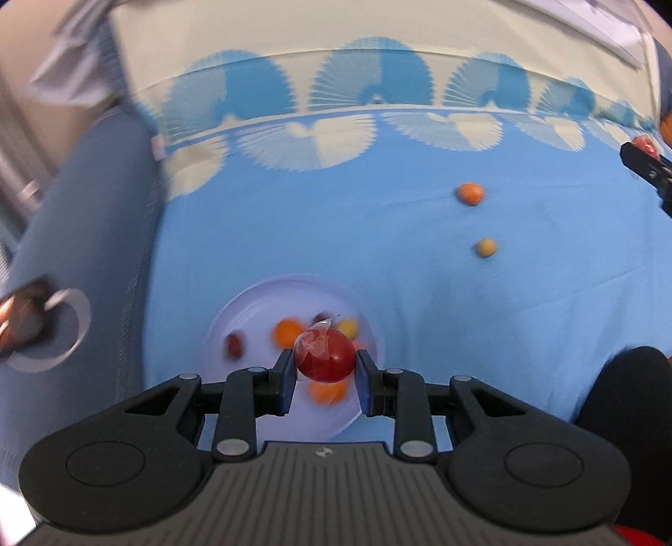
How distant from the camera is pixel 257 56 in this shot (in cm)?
46.5

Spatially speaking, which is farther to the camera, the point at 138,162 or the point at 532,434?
the point at 138,162

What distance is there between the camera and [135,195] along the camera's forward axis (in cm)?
41.9

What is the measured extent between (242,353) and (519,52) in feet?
2.79

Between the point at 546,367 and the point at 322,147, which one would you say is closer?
the point at 546,367

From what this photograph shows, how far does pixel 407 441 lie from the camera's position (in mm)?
63

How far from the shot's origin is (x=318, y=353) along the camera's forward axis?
0.468 ft

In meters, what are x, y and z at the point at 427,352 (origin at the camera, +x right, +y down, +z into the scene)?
(0.113, 0.080, 0.335)

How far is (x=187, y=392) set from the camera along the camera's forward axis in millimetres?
85

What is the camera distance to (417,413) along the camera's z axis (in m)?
0.07

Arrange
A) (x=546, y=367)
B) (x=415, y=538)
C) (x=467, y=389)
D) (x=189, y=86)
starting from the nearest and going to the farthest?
1. (x=415, y=538)
2. (x=467, y=389)
3. (x=546, y=367)
4. (x=189, y=86)

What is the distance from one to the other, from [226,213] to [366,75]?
1.290 feet

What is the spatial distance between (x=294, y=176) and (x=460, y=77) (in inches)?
17.72

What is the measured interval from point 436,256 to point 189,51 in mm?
567

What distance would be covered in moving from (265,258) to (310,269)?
68mm

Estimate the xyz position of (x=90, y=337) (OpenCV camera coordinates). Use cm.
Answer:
(-25.6, 6.1, 26.4)

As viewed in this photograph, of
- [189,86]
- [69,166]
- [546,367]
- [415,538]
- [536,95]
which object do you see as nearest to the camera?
[415,538]

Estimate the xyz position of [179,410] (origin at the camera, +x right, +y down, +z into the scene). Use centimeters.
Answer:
(-4.0, 3.5, 7.2)

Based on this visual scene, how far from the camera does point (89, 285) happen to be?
28.5 centimetres

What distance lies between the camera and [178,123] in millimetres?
508

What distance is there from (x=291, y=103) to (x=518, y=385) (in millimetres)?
614

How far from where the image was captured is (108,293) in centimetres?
31.5

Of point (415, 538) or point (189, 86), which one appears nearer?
point (415, 538)
